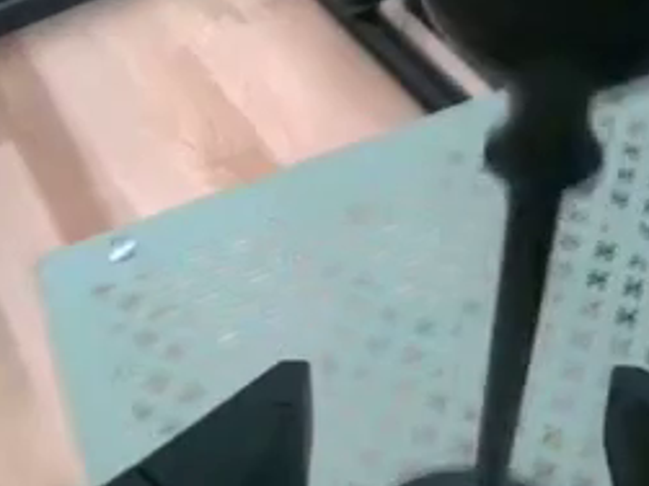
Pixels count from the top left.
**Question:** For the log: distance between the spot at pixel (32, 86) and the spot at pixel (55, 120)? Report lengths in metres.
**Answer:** Approximately 0.040 metres.

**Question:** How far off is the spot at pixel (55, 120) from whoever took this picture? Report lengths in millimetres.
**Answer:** Approximately 553 millimetres.

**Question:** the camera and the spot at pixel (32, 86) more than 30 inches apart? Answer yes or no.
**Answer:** No.

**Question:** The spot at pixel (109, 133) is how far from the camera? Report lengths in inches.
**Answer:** Approximately 21.3 inches.

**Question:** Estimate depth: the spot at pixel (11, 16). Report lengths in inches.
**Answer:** Approximately 24.0 inches.

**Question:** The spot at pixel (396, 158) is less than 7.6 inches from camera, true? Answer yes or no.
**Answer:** No.

